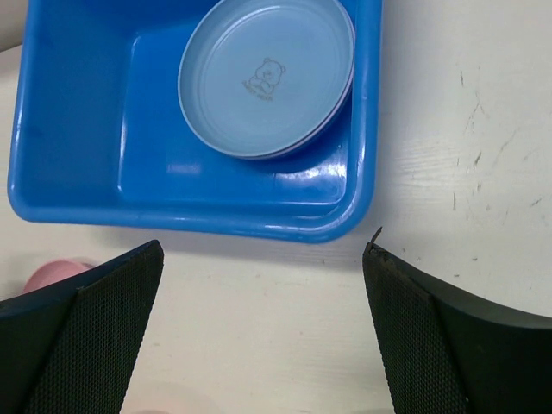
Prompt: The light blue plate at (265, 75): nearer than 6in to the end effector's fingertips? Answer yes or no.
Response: no

